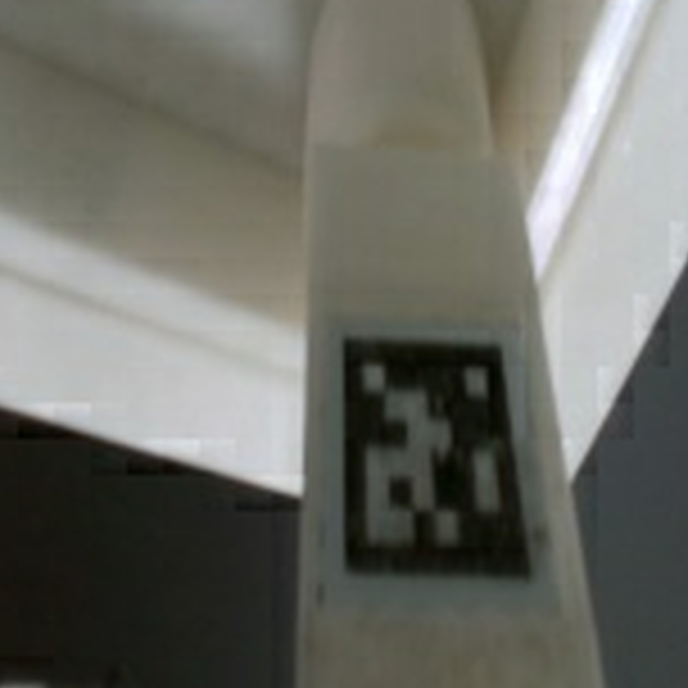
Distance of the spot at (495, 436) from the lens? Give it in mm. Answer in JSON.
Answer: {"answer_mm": 81}
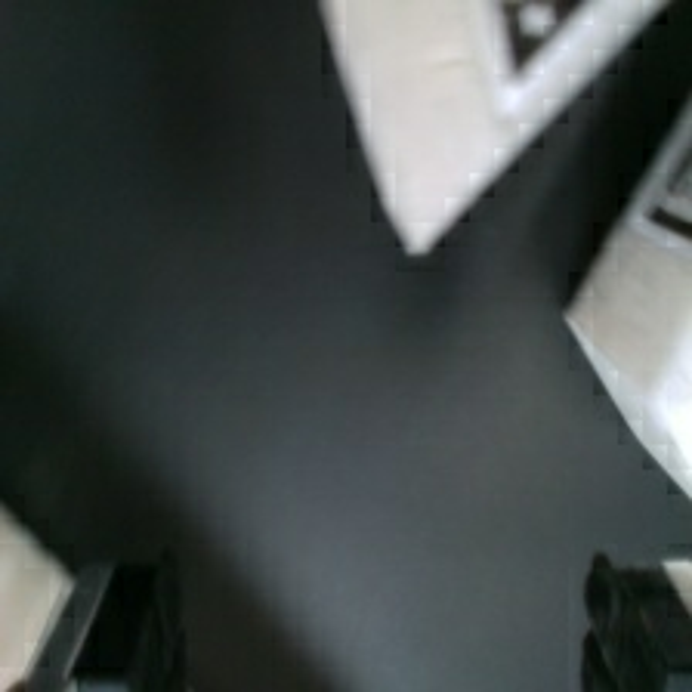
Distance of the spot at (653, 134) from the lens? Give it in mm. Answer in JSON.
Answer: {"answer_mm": 119}
